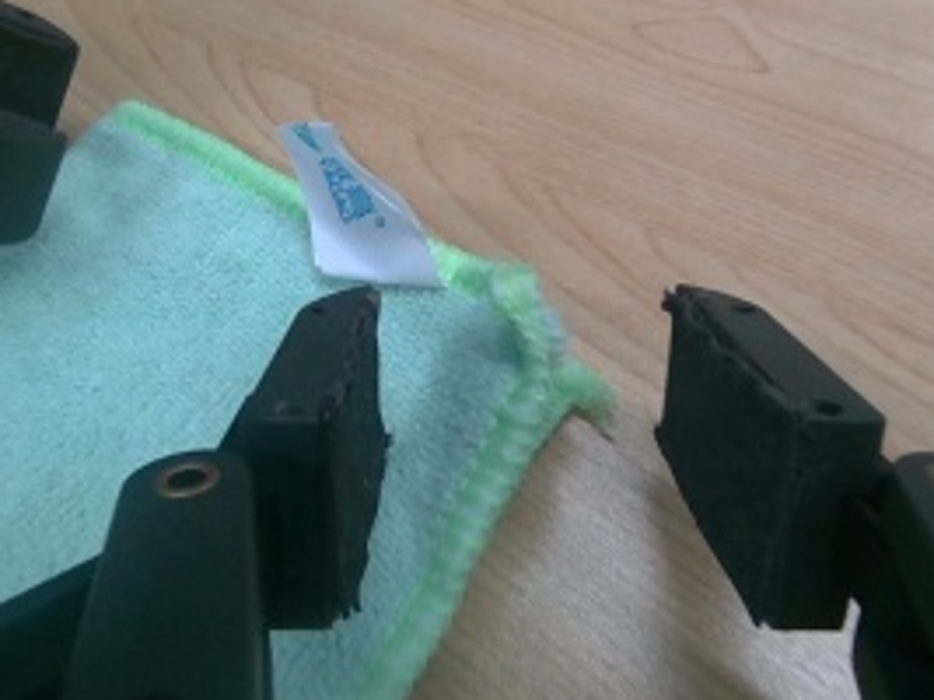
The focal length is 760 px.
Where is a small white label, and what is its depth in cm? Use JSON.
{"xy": [372, 246], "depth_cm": 11.9}
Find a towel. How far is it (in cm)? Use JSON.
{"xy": [57, 365], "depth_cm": 13.4}
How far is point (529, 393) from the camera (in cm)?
10.2
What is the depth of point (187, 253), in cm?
14.1
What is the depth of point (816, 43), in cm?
16.1
